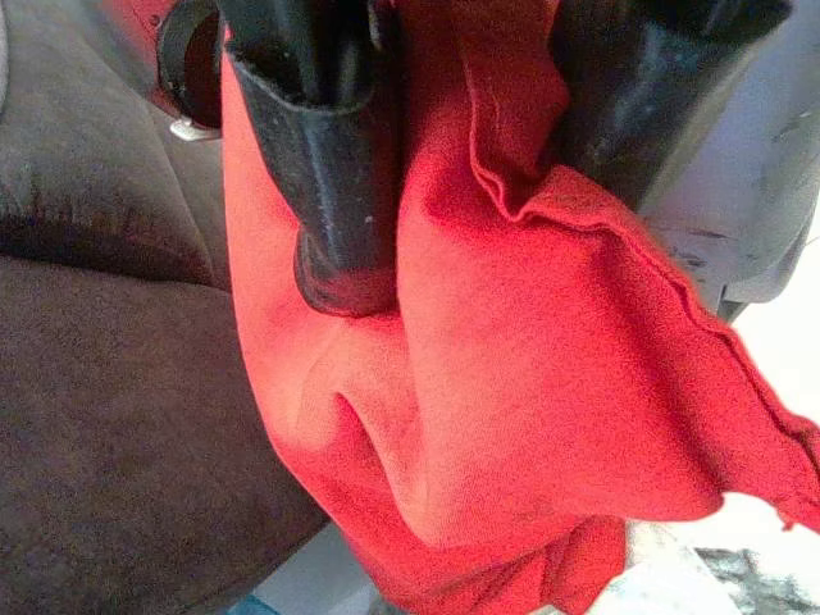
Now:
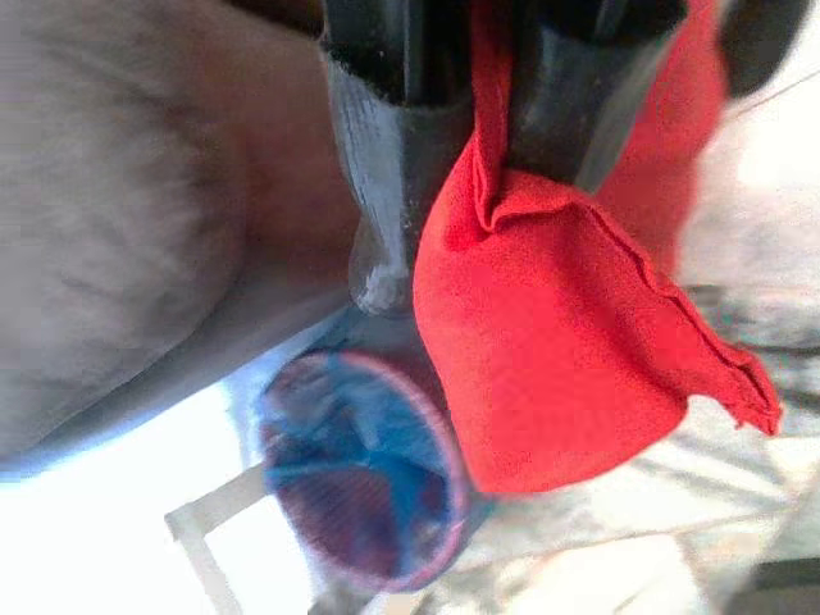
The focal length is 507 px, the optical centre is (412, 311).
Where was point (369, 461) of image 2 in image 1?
out of view
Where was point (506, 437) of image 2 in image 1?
moved
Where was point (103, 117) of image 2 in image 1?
out of view
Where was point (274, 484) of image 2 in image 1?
out of view
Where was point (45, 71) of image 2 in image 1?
out of view
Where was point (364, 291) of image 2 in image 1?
moved
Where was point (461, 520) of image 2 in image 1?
out of view
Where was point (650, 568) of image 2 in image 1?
out of view
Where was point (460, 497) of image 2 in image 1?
out of view
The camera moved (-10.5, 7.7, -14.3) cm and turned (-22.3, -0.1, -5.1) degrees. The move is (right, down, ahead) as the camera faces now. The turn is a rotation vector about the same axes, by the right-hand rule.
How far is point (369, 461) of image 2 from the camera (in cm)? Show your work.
In image 1: out of view, so can't triangulate
Depth ≈ 63.4 cm
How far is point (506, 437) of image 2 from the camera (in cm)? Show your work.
In image 1: it moved, so can't triangulate
Depth ≈ 7.0 cm
